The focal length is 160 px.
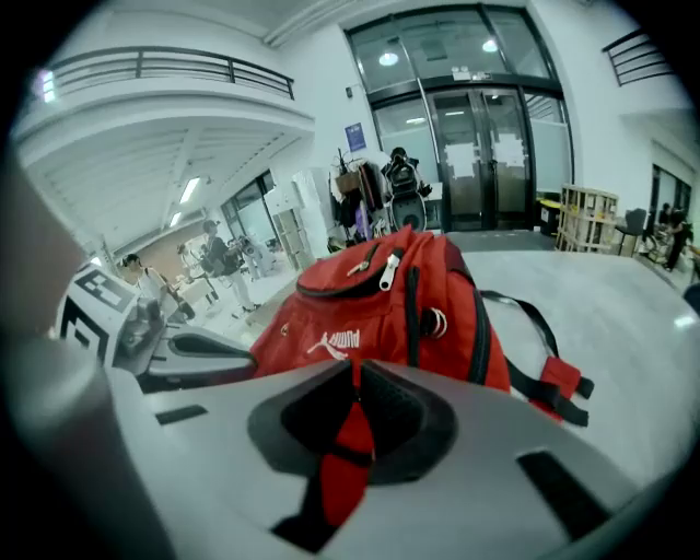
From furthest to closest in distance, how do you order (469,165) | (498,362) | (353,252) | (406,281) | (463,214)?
(463,214)
(469,165)
(353,252)
(406,281)
(498,362)

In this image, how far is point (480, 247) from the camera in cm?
210.5

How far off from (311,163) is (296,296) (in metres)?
3.331

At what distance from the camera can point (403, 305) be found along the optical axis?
17.1 centimetres

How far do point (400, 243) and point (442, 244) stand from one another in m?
0.080

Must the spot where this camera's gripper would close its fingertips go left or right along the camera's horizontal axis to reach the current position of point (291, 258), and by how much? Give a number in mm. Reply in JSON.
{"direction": "left", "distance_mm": 1355}

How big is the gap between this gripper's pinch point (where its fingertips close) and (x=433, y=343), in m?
0.103

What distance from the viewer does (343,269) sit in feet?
0.924

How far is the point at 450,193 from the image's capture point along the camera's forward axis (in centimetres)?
245.6

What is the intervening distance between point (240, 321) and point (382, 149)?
3755 mm

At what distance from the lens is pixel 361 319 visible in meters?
0.222

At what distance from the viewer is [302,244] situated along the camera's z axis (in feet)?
10.416

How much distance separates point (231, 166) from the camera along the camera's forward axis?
2867 millimetres

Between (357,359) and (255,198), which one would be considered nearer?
(357,359)

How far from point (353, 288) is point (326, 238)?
285.0 centimetres

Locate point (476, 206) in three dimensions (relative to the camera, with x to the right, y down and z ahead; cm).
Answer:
(209.3, -127.6, 237.5)

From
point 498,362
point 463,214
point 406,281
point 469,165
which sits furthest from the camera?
point 463,214

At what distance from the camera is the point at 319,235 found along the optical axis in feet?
9.695

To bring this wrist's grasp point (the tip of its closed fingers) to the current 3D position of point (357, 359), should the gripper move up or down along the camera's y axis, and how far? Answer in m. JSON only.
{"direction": "down", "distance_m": 0.052}

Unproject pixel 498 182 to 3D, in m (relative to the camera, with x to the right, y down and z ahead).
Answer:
(2.355, -1.615, 1.997)

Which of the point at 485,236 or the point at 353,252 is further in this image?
the point at 485,236

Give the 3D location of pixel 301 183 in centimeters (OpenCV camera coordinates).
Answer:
(-99.9, -174.1, 266.5)

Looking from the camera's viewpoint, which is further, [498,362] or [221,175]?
[221,175]

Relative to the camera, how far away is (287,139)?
8.332 feet

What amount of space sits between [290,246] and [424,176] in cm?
282.8

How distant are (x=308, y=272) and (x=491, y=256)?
0.492m

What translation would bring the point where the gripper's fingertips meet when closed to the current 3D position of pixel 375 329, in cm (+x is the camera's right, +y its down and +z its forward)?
(3.1, 0.9, 9.0)
